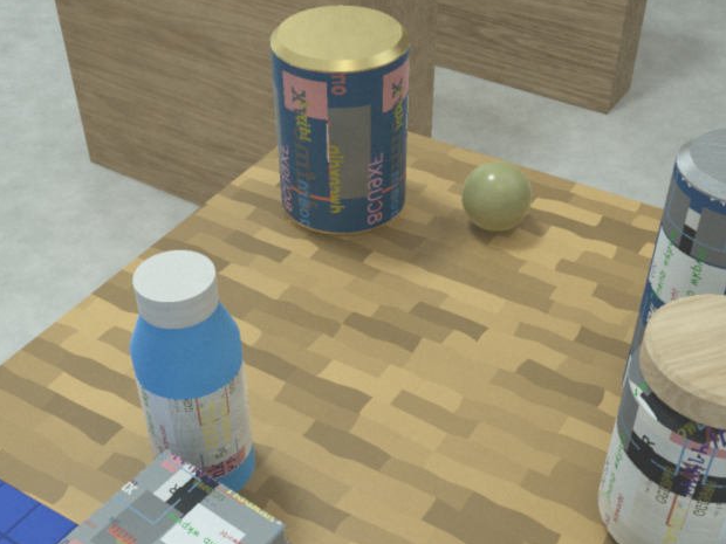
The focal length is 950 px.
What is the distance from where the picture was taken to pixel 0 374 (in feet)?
1.515

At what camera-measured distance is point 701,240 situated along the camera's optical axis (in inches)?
14.25

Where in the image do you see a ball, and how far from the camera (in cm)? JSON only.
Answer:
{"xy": [497, 195], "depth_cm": 52.2}

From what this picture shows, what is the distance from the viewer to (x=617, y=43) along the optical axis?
202.6 centimetres

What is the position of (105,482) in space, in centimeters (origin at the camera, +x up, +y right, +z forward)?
(-9.1, -11.1, 41.1)

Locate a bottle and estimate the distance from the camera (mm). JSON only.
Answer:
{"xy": [191, 367], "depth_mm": 354}

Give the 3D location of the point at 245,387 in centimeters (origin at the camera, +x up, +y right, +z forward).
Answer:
(-4.7, -4.8, 38.6)

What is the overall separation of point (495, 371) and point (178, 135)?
141.2 cm

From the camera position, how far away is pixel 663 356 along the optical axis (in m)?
0.327

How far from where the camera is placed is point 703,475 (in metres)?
0.330

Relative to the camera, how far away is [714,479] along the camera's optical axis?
33.0cm

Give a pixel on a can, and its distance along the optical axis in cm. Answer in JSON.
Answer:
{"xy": [341, 117], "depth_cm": 49.3}

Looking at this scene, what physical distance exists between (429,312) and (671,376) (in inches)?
7.42

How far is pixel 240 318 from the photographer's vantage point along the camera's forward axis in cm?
49.2

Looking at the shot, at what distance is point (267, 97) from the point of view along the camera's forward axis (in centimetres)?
159.4
